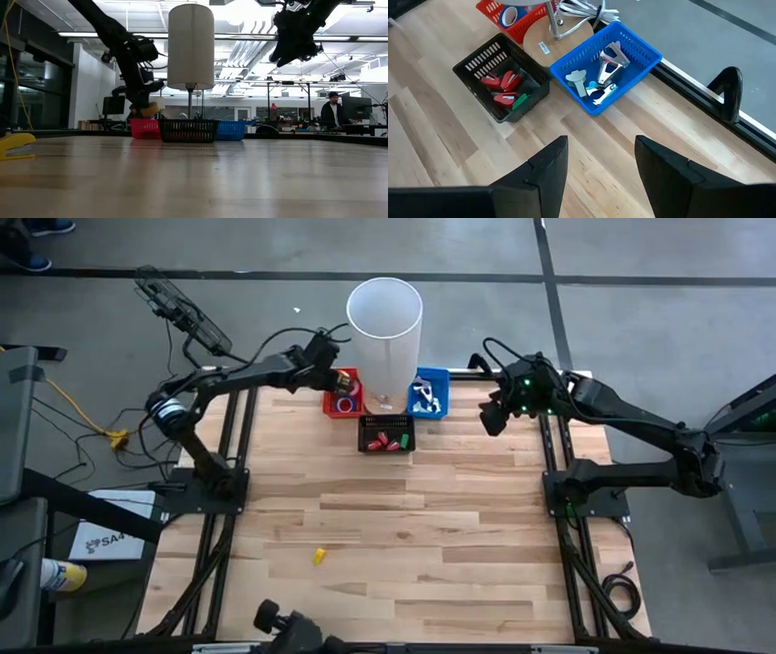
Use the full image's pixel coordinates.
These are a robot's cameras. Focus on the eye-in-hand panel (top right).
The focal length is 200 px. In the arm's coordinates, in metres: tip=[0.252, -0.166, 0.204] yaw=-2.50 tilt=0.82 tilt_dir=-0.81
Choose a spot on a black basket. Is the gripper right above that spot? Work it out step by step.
Black basket: at (502, 73)
Where the gripper would land: (610, 181)
Error right in the picture ≈ -0.205 m
Error up in the picture ≈ 0.204 m
Picture right, in the arm's axes = (cos(yaw), sin(yaw)) = (cos(-2.50), sin(-2.50)) = (-0.801, -0.598)
Picture up, in the arm's axes = (-sin(yaw), cos(yaw)) = (0.598, -0.801)
Move = error right × picture right + error up × picture up = -0.205 × (-0.801, -0.598) + 0.204 × (0.598, -0.801) = (0.286, -0.041) m
New position = tip + move = (0.252, -0.166) + (0.286, -0.041) = (0.538, -0.207) m
Distance to move = √(0.286² + (-0.041)²) = 0.289 m
Lined up (within 0.02 m)? 0.289 ≥ 0.02, so no
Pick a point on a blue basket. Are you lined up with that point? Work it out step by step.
Blue basket: at (577, 59)
Where the gripper would land: (610, 181)
Error right in the picture ≈ -0.046 m
Error up in the picture ≈ 0.202 m
Picture right, in the arm's axes = (cos(yaw), sin(yaw)) = (cos(-2.50), sin(-2.50)) = (-0.801, -0.598)
Picture up, in the arm's axes = (-sin(yaw), cos(yaw)) = (0.598, -0.801)
Move = error right × picture right + error up × picture up = -0.046 × (-0.801, -0.598) + 0.202 × (0.598, -0.801) = (0.158, -0.134) m
New position = tip + move = (0.252, -0.166) + (0.158, -0.134) = (0.410, -0.300) m
Distance to move = √(0.158² + (-0.134)²) = 0.207 m
Lined up (within 0.02 m)? 0.207 ≥ 0.02, so no
